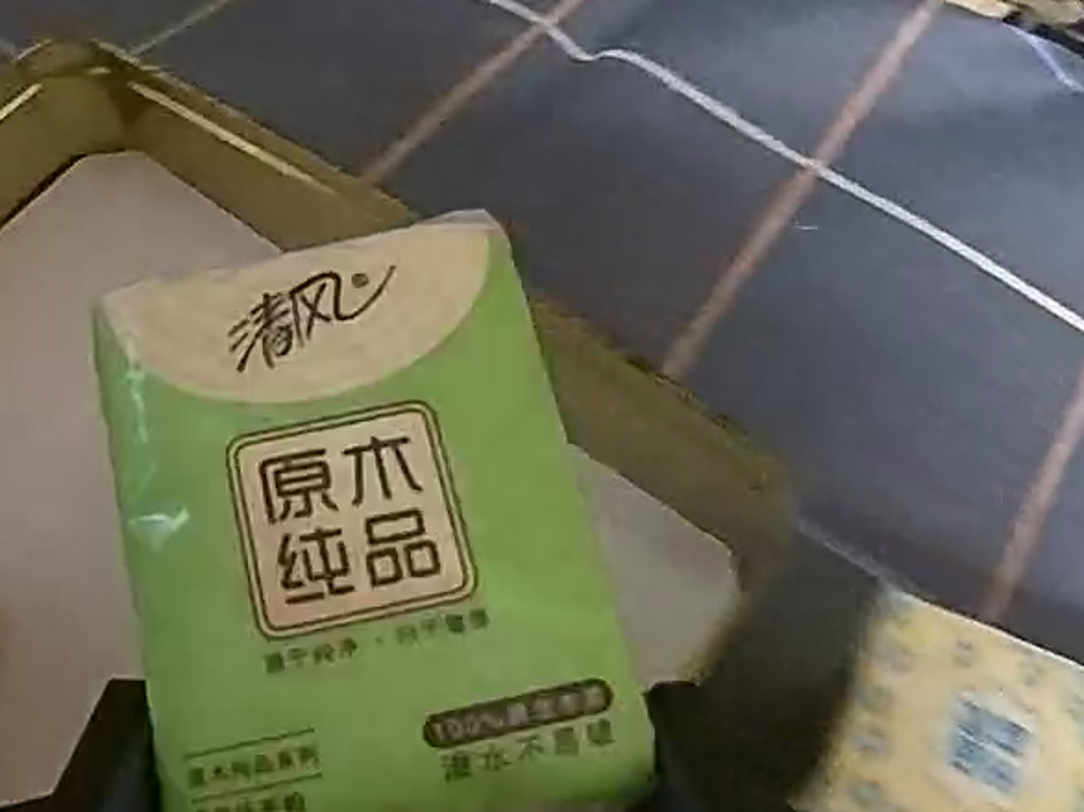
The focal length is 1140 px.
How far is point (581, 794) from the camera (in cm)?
10.3
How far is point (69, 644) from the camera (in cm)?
21.5
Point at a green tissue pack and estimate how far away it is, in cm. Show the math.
Location: (376, 607)
Edges: (133, 591), (584, 507)
Span in pixels = sqrt((584 - 133)**2 + (591 - 507)**2) = 459 px
Real span ~ 4.6 cm
Depth = focal length * real span / span in pixels = 1140 * 4.6 / 459 = 11.4 cm
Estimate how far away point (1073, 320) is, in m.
0.250
